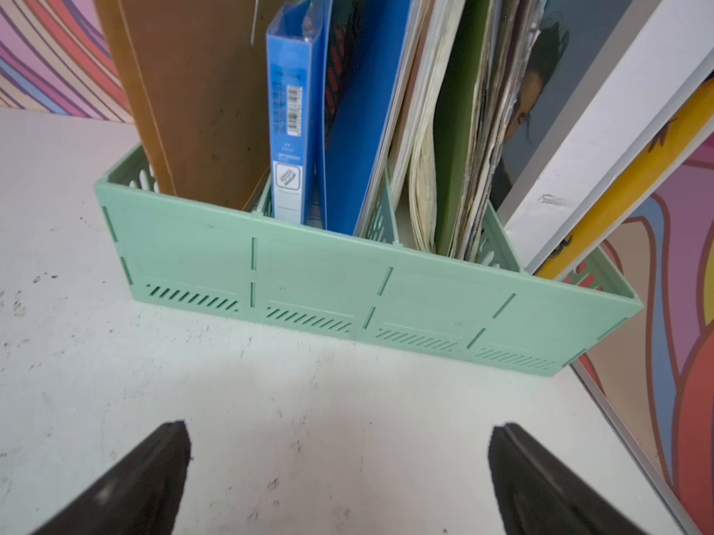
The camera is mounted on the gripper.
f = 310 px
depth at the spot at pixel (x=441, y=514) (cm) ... 18.0
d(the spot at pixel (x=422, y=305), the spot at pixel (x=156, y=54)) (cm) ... 19.3
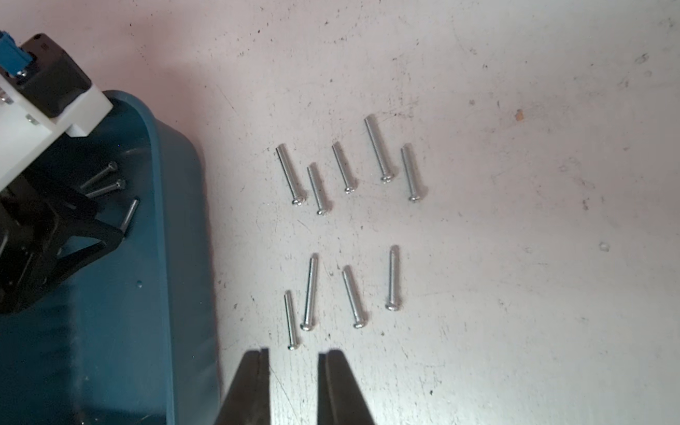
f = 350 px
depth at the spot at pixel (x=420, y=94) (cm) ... 23.1
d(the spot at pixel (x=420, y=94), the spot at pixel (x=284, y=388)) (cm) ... 20.2
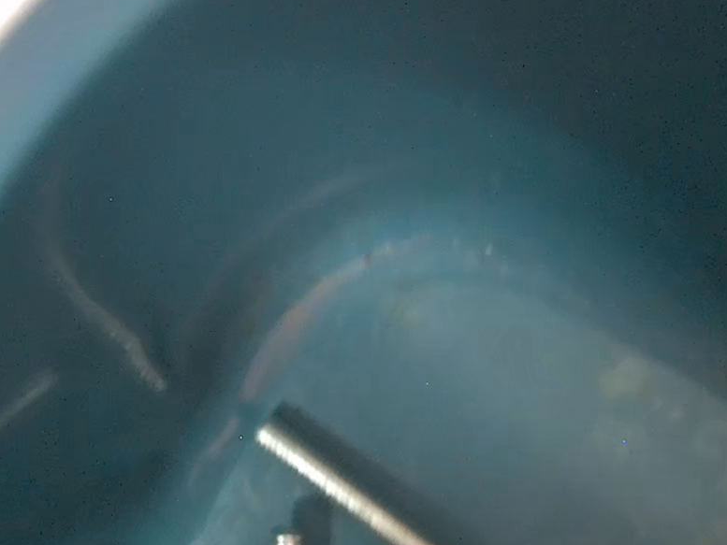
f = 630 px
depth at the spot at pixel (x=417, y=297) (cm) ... 9.7
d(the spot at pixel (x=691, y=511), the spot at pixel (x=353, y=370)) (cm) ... 5.4
